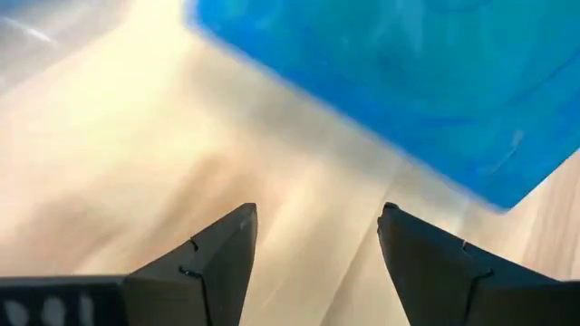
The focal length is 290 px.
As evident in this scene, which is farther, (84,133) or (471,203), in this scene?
(471,203)

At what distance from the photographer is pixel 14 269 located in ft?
0.374

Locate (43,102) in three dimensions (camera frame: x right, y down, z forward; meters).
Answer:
(-0.110, -0.028, 0.128)

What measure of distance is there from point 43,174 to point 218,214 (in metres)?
0.075

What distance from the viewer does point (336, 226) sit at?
0.150 meters

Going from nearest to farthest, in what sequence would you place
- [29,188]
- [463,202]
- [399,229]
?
[399,229] → [29,188] → [463,202]

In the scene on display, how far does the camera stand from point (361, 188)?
157mm

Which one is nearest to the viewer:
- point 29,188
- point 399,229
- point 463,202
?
point 399,229

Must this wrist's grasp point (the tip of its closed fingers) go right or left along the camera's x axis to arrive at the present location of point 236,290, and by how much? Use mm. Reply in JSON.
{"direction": "left", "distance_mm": 26}

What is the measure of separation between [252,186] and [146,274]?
8.8 centimetres

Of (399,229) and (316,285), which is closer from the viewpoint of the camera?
(399,229)

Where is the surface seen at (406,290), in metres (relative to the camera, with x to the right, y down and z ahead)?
(0.034, 0.037, 0.086)

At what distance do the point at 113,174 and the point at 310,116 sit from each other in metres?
0.098

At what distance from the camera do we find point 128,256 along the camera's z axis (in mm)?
125

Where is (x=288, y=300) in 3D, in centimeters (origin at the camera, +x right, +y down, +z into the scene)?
(-0.2, 6.3, 13.8)

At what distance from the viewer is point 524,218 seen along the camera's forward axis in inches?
7.06

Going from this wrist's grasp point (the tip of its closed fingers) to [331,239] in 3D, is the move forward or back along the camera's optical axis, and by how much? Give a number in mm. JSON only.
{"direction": "forward", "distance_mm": 39}

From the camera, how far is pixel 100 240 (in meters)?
0.123

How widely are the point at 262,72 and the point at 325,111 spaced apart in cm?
4.0

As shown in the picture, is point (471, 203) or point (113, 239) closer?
point (113, 239)

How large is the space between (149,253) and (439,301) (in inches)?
4.46

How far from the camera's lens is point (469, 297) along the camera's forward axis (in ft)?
0.197

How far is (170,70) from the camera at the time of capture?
5.72 inches

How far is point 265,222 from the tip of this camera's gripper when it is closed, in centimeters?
4.1

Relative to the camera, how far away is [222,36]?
0.509ft

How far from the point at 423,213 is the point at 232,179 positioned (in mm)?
107

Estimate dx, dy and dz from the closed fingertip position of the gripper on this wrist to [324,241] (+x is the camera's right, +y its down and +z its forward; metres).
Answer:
(0.006, 0.019, 0.038)
